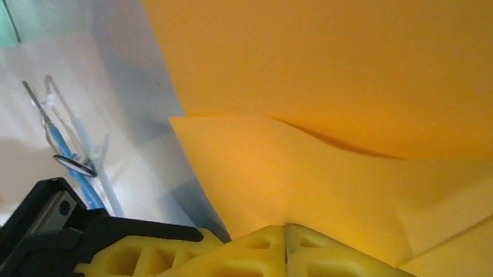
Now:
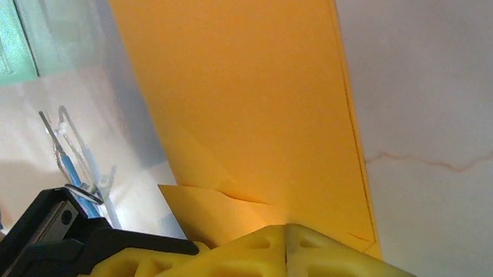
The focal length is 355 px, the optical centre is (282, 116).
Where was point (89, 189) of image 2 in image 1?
[81, 161]
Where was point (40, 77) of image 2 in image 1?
[21, 43]
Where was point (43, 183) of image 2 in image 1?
[35, 162]
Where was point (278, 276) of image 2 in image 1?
on the gripper
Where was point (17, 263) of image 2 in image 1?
moved
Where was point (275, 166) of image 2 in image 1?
[372, 33]
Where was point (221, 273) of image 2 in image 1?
on the gripper
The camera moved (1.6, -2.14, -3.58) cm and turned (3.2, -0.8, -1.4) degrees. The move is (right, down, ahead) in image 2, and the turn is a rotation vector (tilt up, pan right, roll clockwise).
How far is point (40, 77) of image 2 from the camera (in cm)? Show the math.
In image 1: (21, 43)
Lens distortion: small
Without the rotation = (21, 43) rotated by (-3.2, 0.8, 1.4) degrees = (33, 58)
Disparity in y = 58 - 77 = -19 px
Pixels from centre = 58 - 116 = -58 px
Depth = (focal length * move down - pixels from centre * move ahead) / disparity = (355 * (-2.14) - (-58) * (-3.58)) / (-19) = (-759.7 - 207.64) / (-19) = -967.34 / (-19) = 50.9 cm
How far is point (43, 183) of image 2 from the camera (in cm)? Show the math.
In image 1: (35, 162)
Lens distortion: small
Without the rotation = (35, 162) rotated by (-3.2, 0.8, 1.4) degrees = (39, 176)
Disparity in y = 176 - 183 = -7 px, too small to triangulate
Depth by eye ≈ 65.0 cm
